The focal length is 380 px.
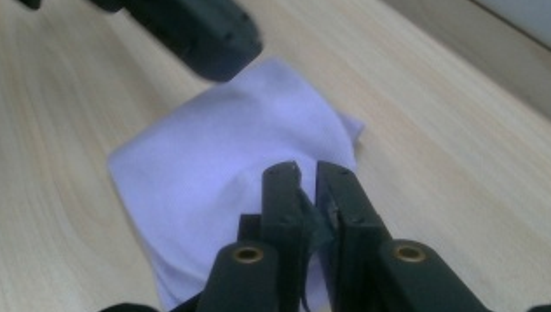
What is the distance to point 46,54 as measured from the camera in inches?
8.23

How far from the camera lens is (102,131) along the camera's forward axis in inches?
7.05

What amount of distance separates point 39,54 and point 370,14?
0.595ft

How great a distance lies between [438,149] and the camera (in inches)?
6.11

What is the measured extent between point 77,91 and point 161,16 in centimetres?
10.6

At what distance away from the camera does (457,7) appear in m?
0.190

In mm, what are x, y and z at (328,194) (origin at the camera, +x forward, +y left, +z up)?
(84, -12, -9)

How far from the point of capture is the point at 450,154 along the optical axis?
15.4 cm

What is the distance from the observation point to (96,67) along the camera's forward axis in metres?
0.200

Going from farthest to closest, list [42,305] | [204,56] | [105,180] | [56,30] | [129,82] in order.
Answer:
[56,30], [129,82], [105,180], [42,305], [204,56]

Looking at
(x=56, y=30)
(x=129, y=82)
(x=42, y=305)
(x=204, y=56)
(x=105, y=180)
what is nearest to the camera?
(x=204, y=56)

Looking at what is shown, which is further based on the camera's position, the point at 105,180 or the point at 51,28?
the point at 51,28

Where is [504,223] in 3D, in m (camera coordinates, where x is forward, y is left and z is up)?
(0.138, -0.084, -0.025)

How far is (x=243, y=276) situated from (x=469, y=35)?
172mm

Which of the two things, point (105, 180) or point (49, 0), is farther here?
point (49, 0)

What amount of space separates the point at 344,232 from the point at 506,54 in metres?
0.148

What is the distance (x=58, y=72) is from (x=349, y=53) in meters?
0.153

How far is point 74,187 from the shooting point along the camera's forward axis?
0.166m

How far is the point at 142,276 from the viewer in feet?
0.472

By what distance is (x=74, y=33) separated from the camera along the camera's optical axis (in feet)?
0.703

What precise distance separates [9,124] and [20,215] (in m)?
0.054

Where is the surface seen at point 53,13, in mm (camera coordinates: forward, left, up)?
(225, 133, 85)
